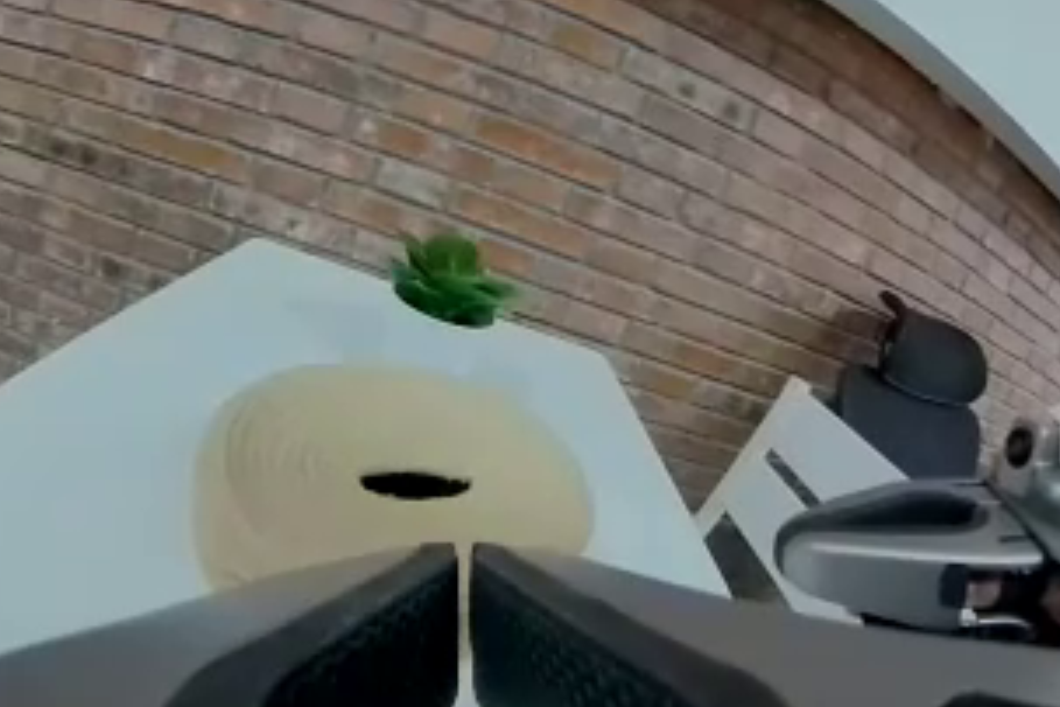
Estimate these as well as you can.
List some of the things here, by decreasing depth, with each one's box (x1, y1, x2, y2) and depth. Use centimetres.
- black office chair: [833, 290, 990, 480]; 72.3 cm
- green potted plant: [392, 234, 518, 329]; 48.8 cm

